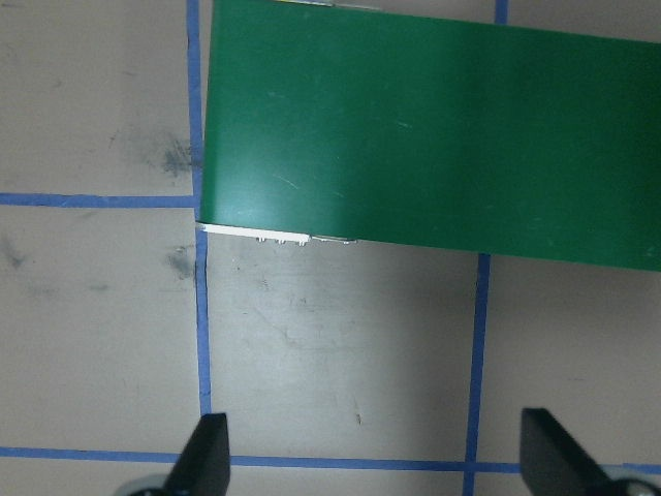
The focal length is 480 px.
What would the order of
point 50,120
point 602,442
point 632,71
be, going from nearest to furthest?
1. point 632,71
2. point 50,120
3. point 602,442

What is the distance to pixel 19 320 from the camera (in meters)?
0.427

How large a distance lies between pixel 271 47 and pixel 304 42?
2.2cm

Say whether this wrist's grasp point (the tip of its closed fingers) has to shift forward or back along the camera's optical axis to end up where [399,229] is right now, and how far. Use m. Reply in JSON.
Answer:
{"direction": "forward", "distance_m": 0.175}

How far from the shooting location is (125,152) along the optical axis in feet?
1.314

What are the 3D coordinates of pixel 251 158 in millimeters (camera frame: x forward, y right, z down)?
(330, -58, -61)

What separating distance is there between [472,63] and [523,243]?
12.8 cm

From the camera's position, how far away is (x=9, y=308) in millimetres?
425

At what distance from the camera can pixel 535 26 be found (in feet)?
1.238

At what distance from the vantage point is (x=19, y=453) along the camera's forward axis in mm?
449

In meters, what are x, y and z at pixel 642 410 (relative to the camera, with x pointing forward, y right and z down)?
(0.427, 0.277, 0.147)

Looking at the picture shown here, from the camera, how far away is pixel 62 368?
0.433 meters

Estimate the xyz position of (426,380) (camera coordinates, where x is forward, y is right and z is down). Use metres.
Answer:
(0.427, 0.081, 0.119)

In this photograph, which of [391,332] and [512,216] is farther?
[391,332]

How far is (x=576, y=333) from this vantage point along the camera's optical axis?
1.368ft

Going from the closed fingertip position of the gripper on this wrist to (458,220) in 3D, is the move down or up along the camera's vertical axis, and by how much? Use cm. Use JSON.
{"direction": "up", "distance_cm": 7.7}

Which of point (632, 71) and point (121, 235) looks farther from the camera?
point (121, 235)

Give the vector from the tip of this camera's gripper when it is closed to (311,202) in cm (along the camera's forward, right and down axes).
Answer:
(17.3, -2.8, -9.0)

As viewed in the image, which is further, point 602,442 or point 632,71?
point 602,442

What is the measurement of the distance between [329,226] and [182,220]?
0.147 meters

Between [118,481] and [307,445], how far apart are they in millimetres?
184

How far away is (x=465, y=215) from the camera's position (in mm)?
334

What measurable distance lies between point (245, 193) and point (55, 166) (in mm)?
191

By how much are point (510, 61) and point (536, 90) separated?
27mm

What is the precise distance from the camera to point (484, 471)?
440mm

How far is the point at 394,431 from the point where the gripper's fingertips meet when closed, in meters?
0.299

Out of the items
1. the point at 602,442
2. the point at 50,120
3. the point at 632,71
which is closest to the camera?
the point at 632,71
